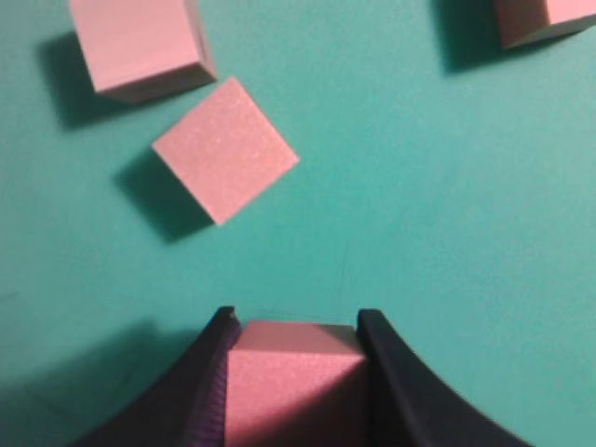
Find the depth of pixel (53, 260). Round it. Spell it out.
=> sixteen centimetres
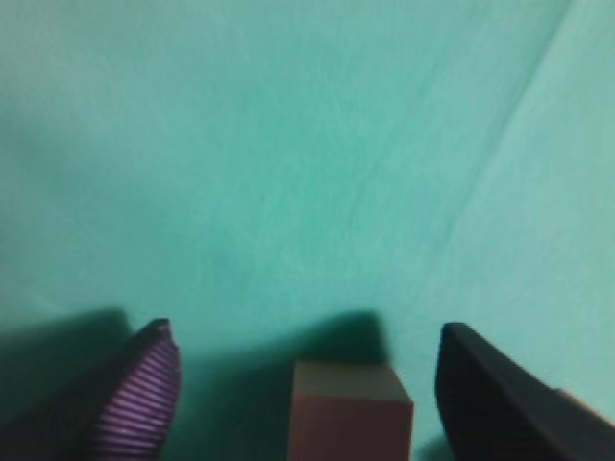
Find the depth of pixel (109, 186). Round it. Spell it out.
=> fourteen centimetres
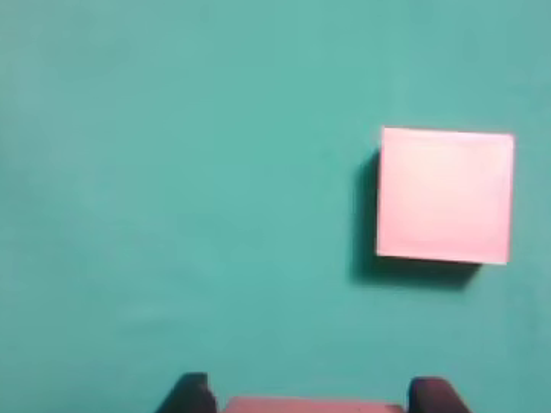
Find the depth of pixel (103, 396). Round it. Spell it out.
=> twenty-one centimetres
